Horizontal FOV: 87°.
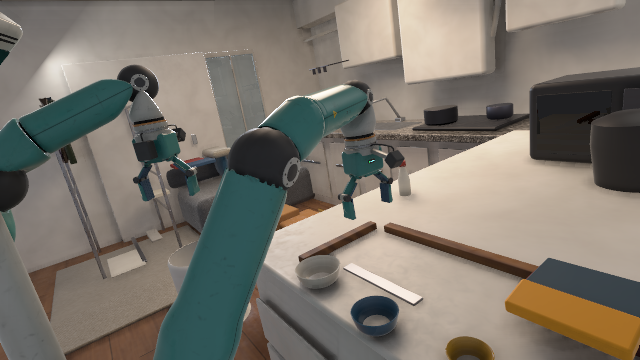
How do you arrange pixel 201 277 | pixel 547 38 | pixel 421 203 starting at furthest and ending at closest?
pixel 547 38
pixel 421 203
pixel 201 277

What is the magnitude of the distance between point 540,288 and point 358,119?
42.1cm

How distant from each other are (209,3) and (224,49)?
573 mm

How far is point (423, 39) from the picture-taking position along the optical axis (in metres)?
3.294

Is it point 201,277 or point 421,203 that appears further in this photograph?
point 421,203

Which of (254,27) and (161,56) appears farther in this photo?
(254,27)

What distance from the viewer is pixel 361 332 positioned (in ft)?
2.048

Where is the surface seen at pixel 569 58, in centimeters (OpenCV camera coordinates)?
(203.5, -99.1, 276.4)

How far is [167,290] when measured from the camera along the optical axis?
8.969 ft

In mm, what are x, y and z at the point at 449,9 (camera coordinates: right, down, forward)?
(1148, -1511, 3004)

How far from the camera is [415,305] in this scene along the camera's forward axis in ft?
2.196

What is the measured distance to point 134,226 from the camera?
4085 mm

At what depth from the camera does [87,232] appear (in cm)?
300.8

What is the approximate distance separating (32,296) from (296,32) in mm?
5287

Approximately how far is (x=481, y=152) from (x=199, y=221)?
2921mm

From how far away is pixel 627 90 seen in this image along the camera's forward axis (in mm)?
1101

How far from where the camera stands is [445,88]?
3.731 metres

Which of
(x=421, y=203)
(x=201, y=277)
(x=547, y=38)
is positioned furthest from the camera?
(x=547, y=38)

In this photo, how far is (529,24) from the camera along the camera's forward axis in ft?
8.366

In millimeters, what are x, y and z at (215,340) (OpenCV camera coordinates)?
(-123, 189, 400)

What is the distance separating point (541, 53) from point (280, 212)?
3.347 m

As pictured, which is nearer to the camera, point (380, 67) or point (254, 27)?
point (380, 67)

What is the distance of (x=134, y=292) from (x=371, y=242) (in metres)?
2.596
